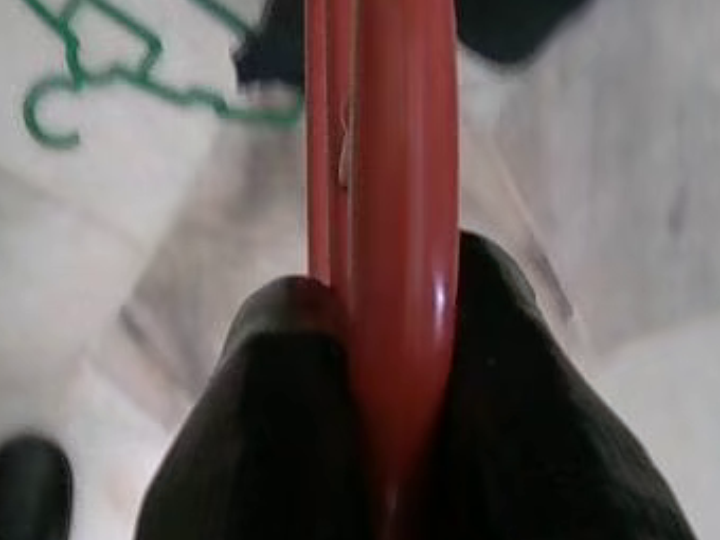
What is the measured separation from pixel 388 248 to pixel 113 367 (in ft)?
2.00

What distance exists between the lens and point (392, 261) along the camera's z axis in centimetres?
6.7

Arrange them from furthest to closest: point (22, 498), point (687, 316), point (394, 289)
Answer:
point (687, 316) → point (22, 498) → point (394, 289)

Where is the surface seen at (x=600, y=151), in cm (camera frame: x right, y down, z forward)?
(20.2, -9.9, 76.2)

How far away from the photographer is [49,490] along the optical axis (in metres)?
0.60

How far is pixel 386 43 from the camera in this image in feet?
0.22

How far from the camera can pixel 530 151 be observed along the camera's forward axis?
74.4cm

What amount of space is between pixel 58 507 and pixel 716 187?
616 mm

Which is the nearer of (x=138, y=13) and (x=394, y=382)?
(x=394, y=382)

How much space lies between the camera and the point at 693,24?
80.4 cm

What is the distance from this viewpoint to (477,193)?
729mm

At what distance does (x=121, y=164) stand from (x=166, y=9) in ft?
0.41

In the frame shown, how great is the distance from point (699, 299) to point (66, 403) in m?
0.55

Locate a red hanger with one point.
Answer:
[401,102]

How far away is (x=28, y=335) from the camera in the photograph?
2.061 feet

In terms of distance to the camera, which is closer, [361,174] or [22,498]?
[361,174]

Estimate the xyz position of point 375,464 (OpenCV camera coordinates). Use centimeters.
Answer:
(0.1, 1.5, 6.7)

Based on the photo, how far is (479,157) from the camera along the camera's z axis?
0.73m
